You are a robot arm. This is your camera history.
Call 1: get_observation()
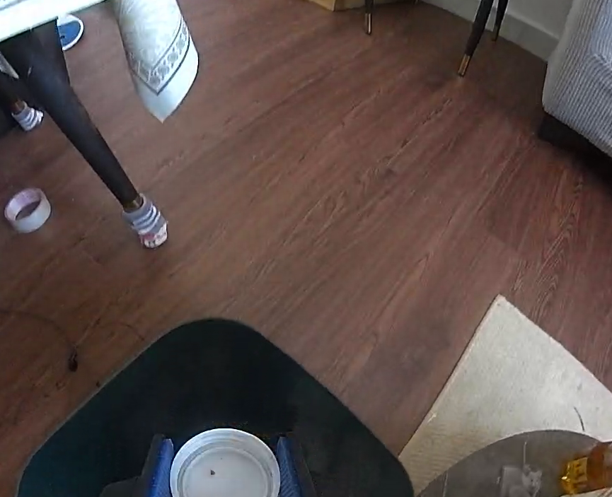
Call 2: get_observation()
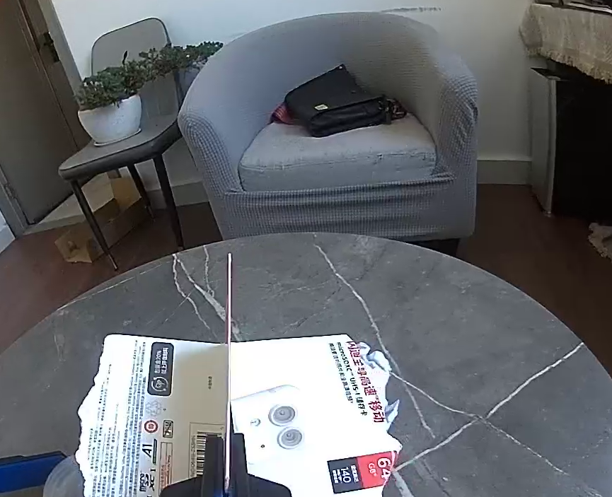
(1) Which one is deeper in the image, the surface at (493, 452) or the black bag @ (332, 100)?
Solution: the black bag @ (332, 100)
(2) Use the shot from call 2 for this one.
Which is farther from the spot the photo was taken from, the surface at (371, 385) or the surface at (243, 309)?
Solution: the surface at (243, 309)
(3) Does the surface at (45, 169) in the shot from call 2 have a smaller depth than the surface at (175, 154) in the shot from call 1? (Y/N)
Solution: N
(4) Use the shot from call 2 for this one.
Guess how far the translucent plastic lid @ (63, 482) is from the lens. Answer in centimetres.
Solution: 17.4 cm
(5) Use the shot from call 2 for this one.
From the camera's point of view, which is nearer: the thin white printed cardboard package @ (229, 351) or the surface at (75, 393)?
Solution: the thin white printed cardboard package @ (229, 351)
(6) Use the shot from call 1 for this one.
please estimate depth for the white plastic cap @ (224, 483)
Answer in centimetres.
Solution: 10.3 cm
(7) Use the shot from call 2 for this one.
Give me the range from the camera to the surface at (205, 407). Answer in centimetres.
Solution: 14.0 cm
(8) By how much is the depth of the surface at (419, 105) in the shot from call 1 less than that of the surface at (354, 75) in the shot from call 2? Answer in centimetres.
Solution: 36.7 cm
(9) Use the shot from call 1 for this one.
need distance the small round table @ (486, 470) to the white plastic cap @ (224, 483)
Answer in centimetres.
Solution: 38.9 cm
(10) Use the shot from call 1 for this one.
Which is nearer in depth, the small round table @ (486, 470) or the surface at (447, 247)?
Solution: the small round table @ (486, 470)
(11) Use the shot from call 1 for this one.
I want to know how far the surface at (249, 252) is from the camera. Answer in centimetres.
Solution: 68.1 cm
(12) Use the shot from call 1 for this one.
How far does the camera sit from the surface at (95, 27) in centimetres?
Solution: 120.5 cm
